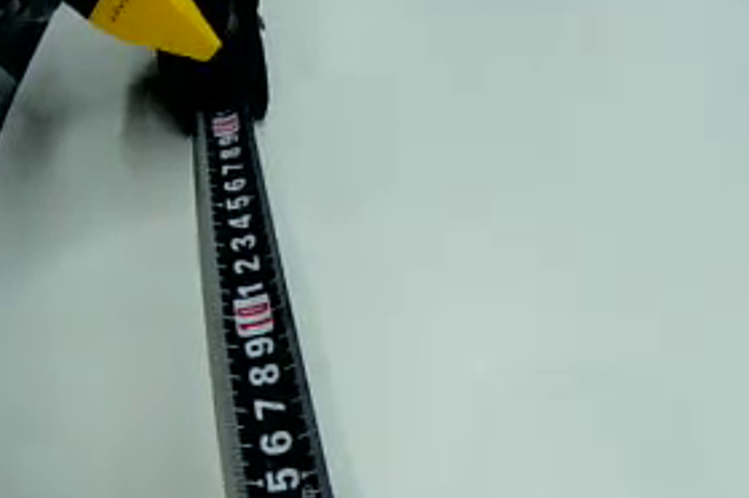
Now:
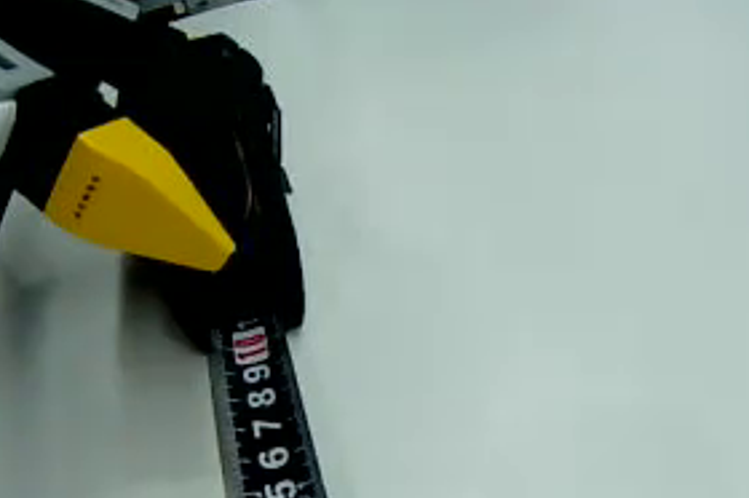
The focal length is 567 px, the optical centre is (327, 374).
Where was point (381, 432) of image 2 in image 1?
[318, 185]
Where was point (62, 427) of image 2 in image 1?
[72, 197]
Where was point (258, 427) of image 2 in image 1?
[224, 171]
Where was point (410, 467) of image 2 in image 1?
[337, 206]
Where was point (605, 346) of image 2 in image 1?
[503, 144]
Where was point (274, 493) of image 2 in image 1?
[232, 205]
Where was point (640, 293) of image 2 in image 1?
[539, 116]
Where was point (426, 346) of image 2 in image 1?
[359, 136]
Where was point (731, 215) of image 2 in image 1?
[637, 79]
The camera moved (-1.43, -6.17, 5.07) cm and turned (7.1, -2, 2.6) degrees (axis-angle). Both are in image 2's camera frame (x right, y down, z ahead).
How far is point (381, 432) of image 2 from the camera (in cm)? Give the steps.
Same point in image 1: (318, 185)
Lens distortion: too large to triangulate
Depth ≈ 16.2 cm
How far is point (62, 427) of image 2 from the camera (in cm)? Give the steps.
Same point in image 1: (72, 197)
Lens distortion: too large to triangulate
Depth ≈ 17.9 cm
